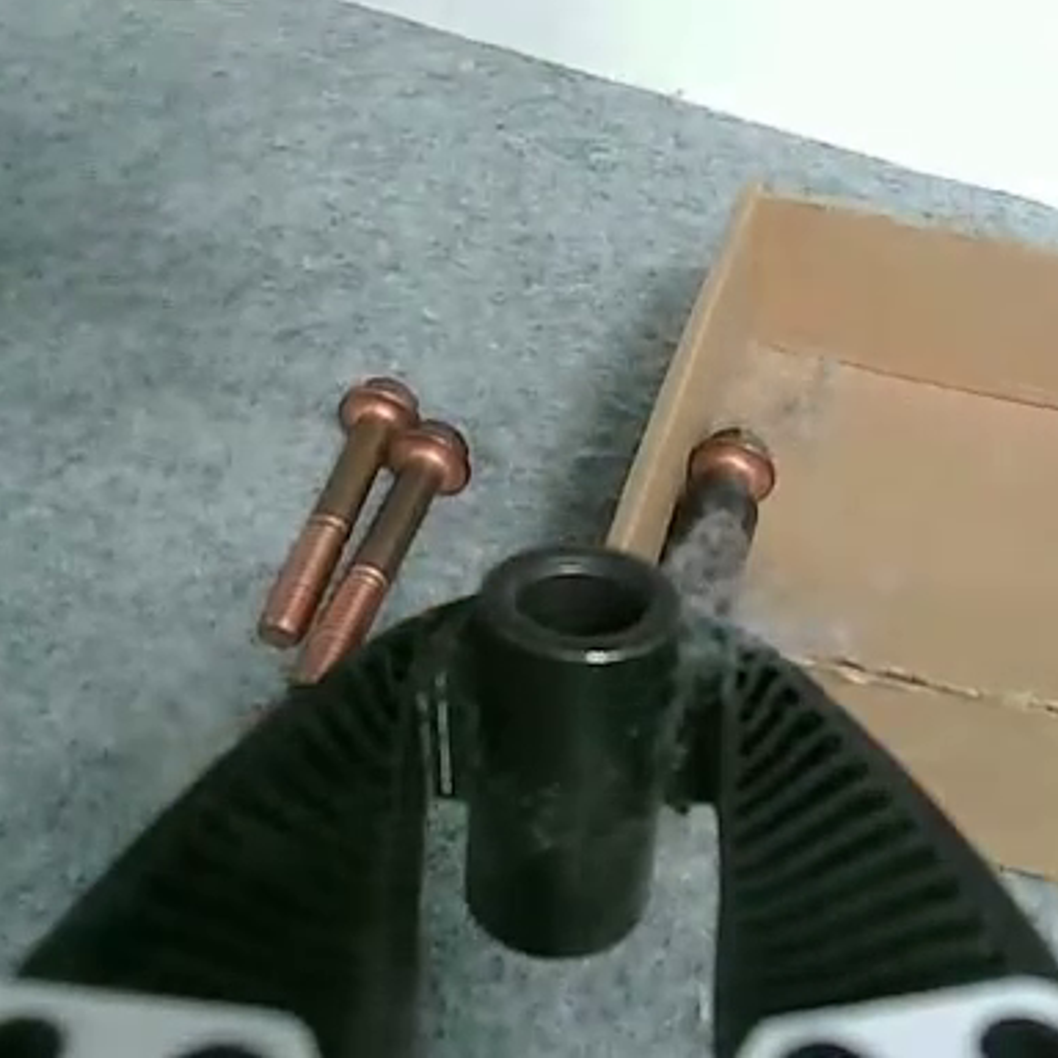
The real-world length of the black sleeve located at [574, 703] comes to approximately 4 centimeters.
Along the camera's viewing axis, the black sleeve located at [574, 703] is 11 centimeters out.
